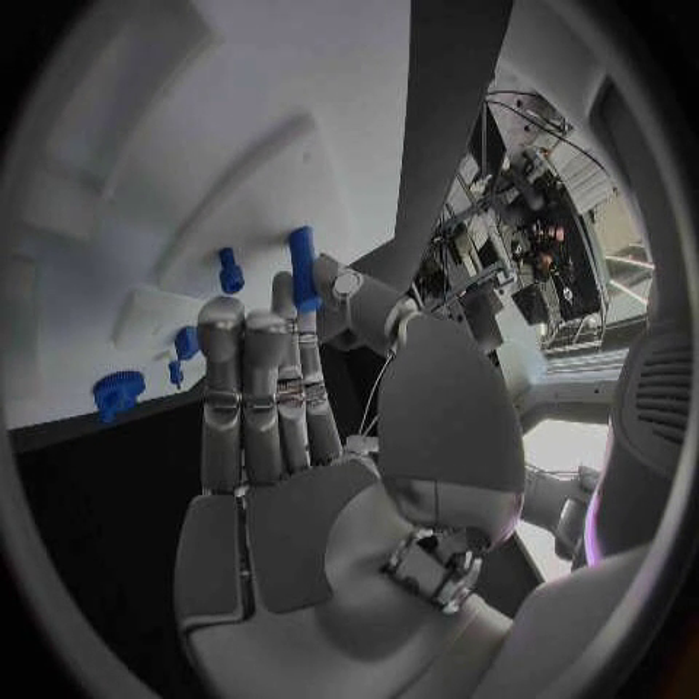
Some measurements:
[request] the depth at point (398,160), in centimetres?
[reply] 10.6 centimetres.
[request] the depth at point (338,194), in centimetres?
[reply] 11.2 centimetres.
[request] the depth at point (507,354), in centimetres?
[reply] 279.1 centimetres.
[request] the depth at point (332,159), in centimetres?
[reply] 8.6 centimetres.
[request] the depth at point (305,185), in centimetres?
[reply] 9.2 centimetres.
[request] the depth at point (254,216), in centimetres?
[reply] 8.9 centimetres.
